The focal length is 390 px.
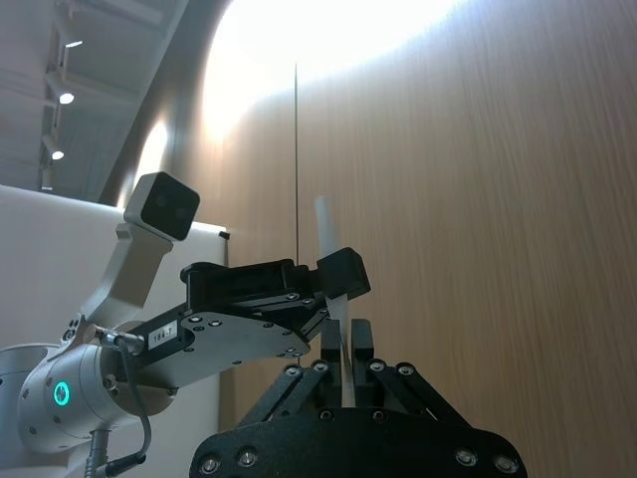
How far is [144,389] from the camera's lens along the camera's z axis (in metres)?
0.215

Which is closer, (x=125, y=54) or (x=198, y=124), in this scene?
(x=198, y=124)

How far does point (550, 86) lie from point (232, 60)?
3.567 ft

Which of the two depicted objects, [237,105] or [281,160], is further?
[237,105]

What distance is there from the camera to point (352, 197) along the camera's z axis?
64.0 centimetres

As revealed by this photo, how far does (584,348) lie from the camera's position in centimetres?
34.2

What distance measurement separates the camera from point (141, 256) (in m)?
0.271

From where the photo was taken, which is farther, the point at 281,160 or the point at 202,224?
the point at 202,224

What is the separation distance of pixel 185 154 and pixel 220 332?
5.123 feet

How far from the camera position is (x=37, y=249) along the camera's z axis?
2.556 feet

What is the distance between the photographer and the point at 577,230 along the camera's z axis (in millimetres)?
360

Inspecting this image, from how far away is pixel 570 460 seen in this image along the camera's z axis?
1.115 ft

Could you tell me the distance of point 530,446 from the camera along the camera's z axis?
36.8 centimetres

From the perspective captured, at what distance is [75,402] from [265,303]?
0.129 meters

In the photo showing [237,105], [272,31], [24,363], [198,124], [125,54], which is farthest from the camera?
[125,54]

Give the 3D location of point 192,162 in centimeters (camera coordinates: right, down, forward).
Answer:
(-48.8, -29.2, 149.2)

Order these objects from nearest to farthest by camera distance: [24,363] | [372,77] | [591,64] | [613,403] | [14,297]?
[24,363]
[613,403]
[591,64]
[372,77]
[14,297]

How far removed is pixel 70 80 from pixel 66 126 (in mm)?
504

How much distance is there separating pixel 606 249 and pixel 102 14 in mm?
3472

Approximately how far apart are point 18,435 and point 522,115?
510mm

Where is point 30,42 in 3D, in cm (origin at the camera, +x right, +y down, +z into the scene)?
(-214.0, -145.4, 286.2)

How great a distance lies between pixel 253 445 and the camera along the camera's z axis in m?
0.107

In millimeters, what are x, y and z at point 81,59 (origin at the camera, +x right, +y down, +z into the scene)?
(-1878, -1413, 3038)
